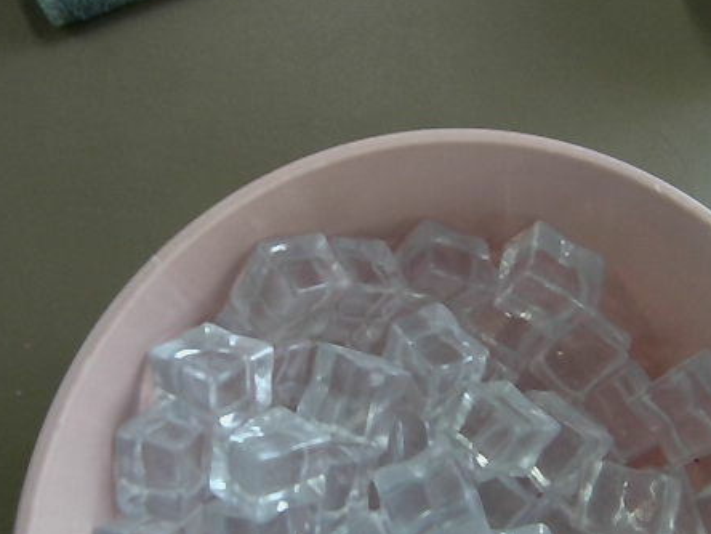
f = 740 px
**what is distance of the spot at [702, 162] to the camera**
0.294 metres

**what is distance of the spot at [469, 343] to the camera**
0.210 metres

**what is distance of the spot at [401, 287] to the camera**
0.216 metres

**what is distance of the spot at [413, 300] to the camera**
0.217 metres

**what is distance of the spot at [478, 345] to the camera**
0.210 metres

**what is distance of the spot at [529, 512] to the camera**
0.211 metres

